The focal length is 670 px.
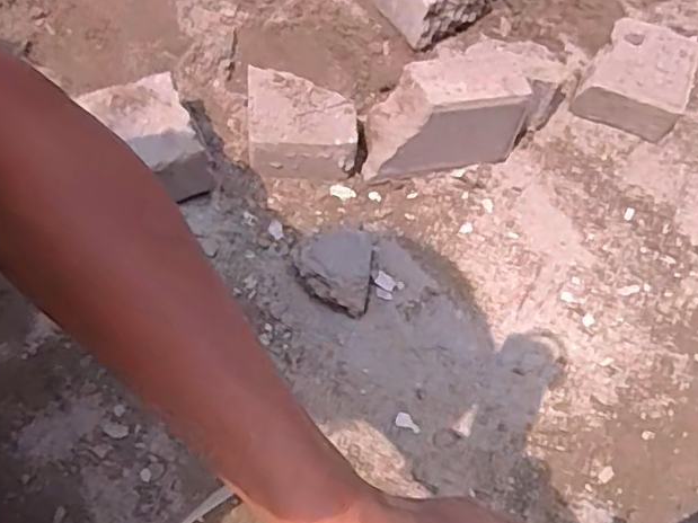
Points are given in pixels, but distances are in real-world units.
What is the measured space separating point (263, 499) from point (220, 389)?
47mm

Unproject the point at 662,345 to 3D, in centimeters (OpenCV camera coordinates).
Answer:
(30.0, 8.1, 63.9)

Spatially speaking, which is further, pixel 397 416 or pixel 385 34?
pixel 385 34

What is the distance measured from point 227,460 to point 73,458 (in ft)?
1.09

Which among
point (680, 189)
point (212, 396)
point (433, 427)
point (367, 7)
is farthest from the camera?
point (367, 7)

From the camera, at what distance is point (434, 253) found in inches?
26.43

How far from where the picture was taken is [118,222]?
277mm

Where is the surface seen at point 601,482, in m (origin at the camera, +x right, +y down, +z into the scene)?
(0.214, 0.188, 0.558)

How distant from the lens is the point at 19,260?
0.29m

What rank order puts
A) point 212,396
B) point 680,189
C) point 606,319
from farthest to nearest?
point 680,189 > point 606,319 > point 212,396

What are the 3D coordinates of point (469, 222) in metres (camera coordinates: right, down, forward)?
(0.123, -0.039, 0.688)

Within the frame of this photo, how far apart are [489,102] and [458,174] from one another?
0.09 meters

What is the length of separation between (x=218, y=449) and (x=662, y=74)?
2.158ft

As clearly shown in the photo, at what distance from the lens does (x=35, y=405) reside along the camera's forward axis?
1.824 feet

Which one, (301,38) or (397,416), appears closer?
(397,416)

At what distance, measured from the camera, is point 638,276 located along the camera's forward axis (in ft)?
2.22

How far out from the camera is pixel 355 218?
674 mm

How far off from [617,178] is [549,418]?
29.8 cm

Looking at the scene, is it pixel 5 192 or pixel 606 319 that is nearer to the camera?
pixel 5 192

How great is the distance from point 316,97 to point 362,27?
6.83 inches

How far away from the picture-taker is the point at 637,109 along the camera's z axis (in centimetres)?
73.5

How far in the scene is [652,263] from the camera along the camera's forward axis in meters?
0.69

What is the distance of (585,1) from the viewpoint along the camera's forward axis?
2.896 ft
